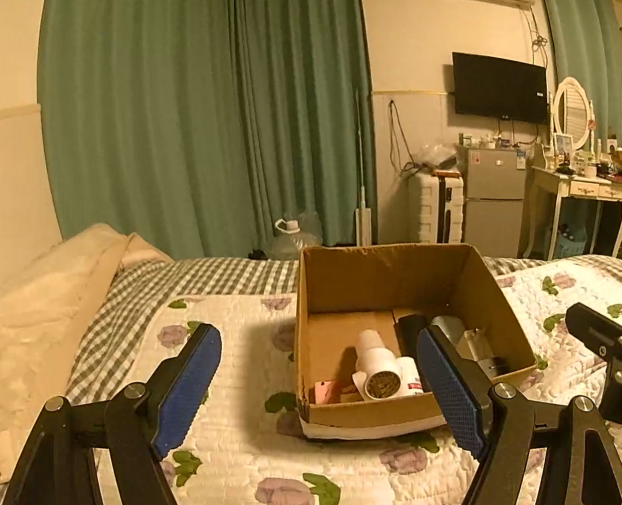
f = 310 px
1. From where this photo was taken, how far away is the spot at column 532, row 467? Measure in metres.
About 0.181 metres from the camera.
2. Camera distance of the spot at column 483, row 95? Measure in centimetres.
Around 157.1 centimetres.
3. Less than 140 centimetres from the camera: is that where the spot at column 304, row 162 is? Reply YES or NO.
NO.
